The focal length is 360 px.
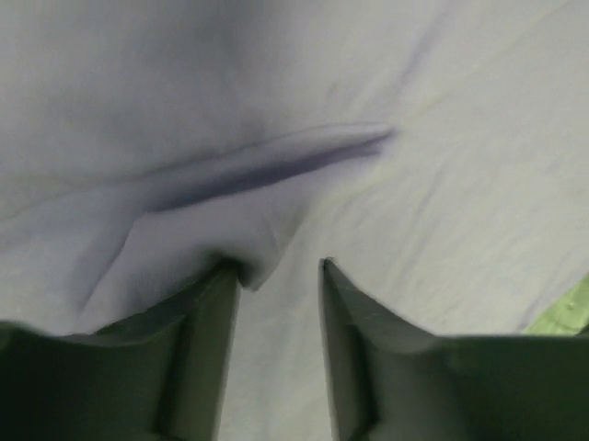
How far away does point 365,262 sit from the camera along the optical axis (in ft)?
0.68

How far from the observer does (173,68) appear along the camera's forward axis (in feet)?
0.41

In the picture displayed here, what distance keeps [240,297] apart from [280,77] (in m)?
0.10

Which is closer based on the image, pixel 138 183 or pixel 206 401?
pixel 206 401

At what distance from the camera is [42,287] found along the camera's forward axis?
13.3 centimetres

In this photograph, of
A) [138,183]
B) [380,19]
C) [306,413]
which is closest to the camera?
[138,183]

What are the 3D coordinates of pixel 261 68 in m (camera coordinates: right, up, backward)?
(-0.012, 0.060, -0.139)

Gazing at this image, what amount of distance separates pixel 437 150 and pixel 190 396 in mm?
175

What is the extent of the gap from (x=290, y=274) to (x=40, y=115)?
0.12m

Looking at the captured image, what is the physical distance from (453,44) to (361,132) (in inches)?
2.57

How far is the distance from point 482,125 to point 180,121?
0.17 m

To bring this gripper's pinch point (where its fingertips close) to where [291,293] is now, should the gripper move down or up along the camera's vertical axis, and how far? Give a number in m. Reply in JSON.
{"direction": "down", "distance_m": 0.020}

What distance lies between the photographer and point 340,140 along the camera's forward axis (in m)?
0.17

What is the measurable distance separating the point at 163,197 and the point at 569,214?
0.32 metres

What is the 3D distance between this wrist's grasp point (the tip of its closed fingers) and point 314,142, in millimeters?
57

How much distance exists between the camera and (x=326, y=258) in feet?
0.64

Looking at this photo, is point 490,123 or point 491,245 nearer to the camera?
point 490,123

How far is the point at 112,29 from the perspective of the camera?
0.11 metres

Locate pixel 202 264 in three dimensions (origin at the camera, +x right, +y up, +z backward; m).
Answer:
(-0.036, -0.017, -0.145)

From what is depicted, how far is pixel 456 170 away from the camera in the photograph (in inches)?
8.33

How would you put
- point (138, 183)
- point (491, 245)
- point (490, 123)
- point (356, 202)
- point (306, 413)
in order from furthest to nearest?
1. point (491, 245)
2. point (306, 413)
3. point (490, 123)
4. point (356, 202)
5. point (138, 183)

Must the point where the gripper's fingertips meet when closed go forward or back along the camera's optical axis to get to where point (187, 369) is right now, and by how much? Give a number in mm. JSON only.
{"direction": "back", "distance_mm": 71}

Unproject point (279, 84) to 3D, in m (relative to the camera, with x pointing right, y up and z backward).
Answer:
(-0.006, 0.055, -0.144)

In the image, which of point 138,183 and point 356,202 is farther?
point 356,202

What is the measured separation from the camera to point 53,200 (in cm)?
12.3

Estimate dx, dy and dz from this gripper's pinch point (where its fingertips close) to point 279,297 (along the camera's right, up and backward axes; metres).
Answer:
(-0.001, -0.021, -0.038)

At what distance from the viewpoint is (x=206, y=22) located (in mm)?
124
